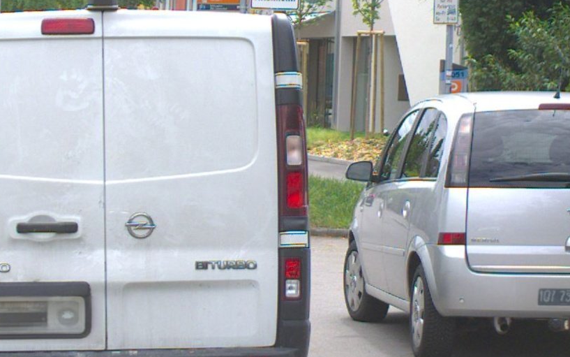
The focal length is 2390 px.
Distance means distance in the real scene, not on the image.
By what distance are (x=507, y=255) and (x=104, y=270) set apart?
418cm

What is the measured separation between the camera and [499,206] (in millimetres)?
13775

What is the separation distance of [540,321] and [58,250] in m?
4.41

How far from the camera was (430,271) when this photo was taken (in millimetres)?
14413

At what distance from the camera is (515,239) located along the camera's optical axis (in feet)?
45.1

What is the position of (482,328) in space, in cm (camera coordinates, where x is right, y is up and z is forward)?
(117, -89, 1428)

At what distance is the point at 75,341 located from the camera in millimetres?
10084

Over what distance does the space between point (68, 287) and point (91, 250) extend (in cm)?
19

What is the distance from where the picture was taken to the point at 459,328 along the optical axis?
13.9 metres

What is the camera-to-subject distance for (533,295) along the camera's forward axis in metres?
13.7

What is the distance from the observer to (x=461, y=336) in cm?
1401

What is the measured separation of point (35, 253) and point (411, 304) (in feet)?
18.2

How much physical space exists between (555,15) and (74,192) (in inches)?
862

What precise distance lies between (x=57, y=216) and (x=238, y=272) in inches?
31.4

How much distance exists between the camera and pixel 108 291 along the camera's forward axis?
10.1 metres

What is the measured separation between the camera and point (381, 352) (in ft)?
49.2

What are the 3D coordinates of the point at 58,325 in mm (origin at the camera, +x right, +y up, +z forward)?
(-955, -617, 10073)

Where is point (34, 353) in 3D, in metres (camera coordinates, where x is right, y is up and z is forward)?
(-1.06, -0.73, 10.06)
